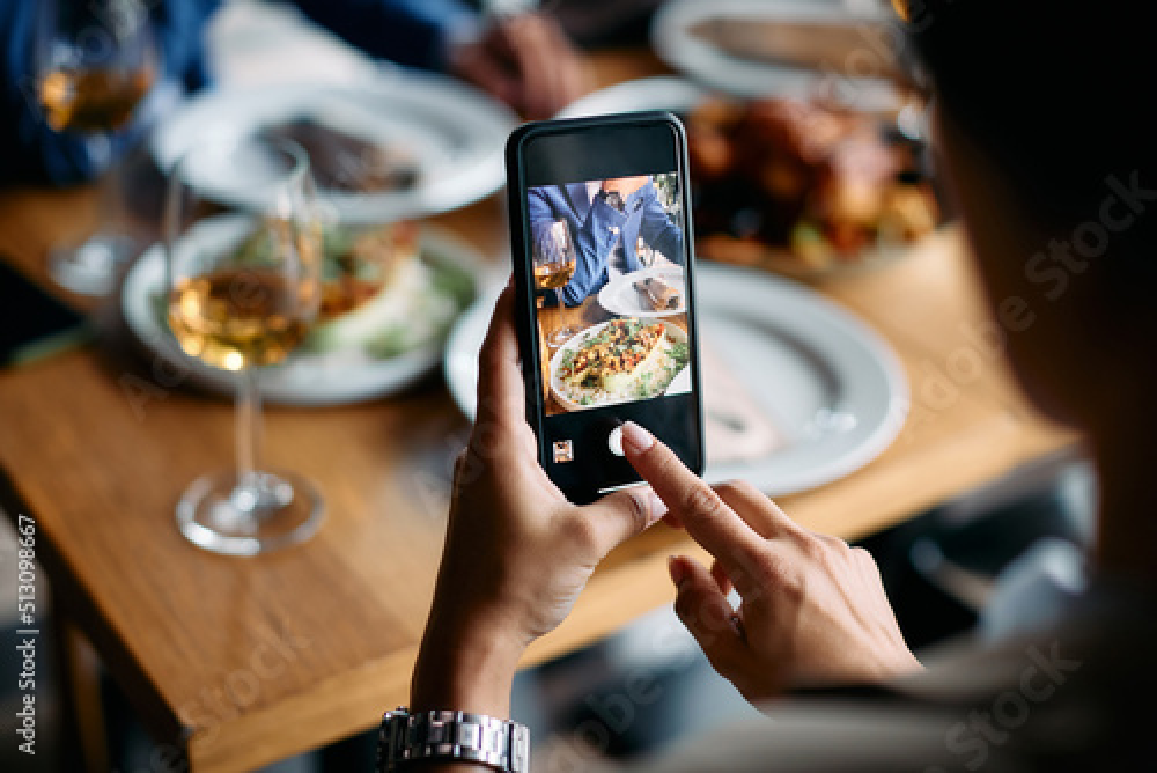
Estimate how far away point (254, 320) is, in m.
0.833
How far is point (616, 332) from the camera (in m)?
0.598
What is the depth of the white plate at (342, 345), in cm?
97.8
